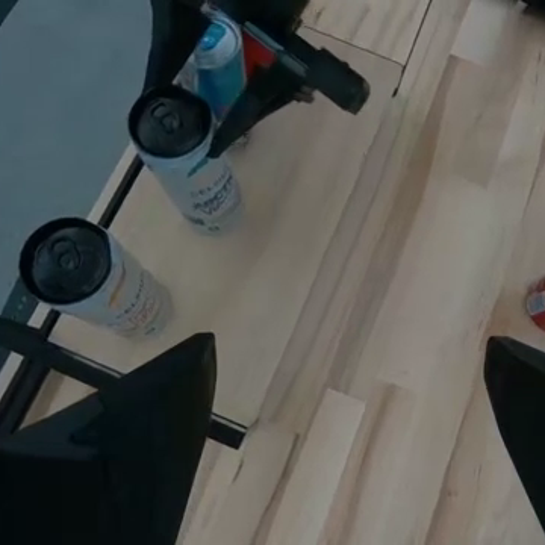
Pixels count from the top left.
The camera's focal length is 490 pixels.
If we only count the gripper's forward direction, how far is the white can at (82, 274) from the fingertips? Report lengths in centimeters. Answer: approx. 18 cm
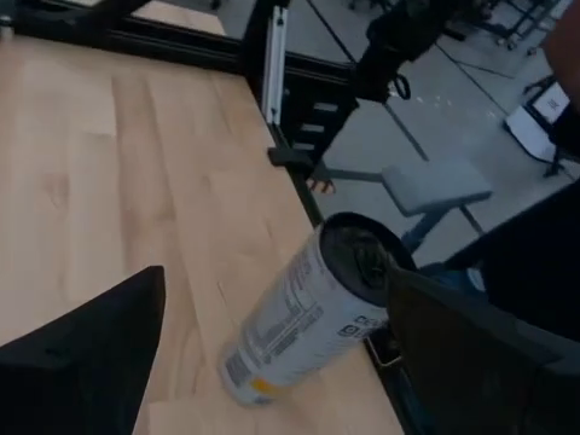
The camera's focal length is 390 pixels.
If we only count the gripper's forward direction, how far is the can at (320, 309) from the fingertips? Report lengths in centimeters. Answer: approx. 7 cm
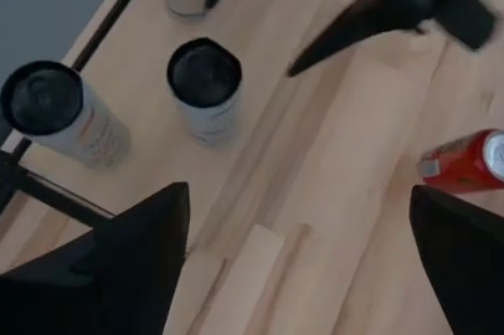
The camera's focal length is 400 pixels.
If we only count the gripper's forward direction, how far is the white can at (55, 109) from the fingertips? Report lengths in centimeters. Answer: approx. 17 cm
